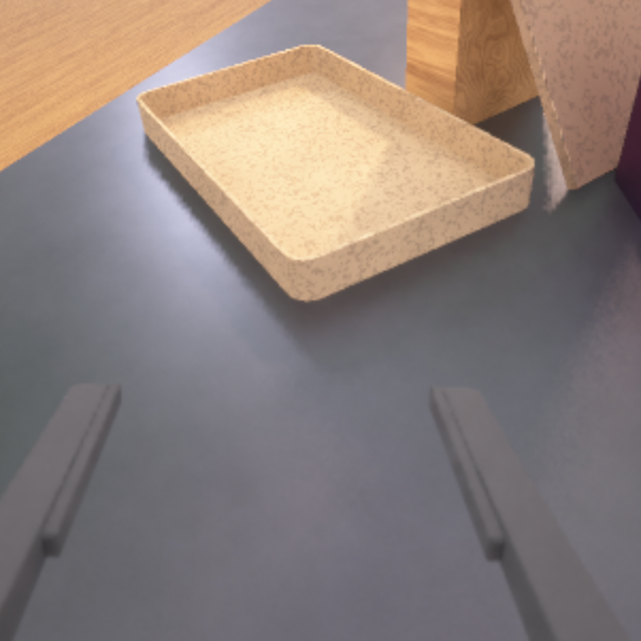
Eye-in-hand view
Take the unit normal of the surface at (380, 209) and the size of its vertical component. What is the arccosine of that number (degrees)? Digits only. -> 0
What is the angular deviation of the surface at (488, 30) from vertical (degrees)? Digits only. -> 0
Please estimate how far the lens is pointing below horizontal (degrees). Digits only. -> 43
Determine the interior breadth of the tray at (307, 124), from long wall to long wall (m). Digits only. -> 0.151
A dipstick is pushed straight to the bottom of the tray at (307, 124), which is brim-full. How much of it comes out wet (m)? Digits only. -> 0.023
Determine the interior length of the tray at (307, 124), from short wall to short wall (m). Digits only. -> 0.244
